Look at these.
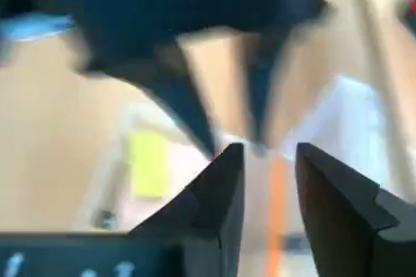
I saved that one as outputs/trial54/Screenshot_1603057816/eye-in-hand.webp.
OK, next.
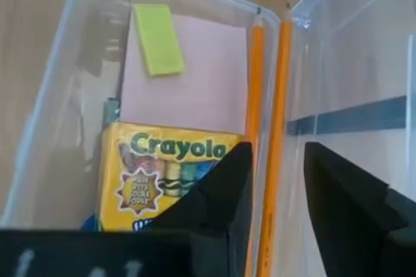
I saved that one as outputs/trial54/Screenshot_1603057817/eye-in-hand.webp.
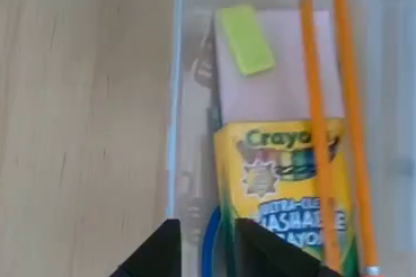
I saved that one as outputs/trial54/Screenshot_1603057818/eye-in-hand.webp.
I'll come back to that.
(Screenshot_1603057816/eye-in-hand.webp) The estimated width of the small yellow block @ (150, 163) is 31 millimetres.
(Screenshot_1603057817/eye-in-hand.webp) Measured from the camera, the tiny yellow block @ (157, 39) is 222 millimetres away.
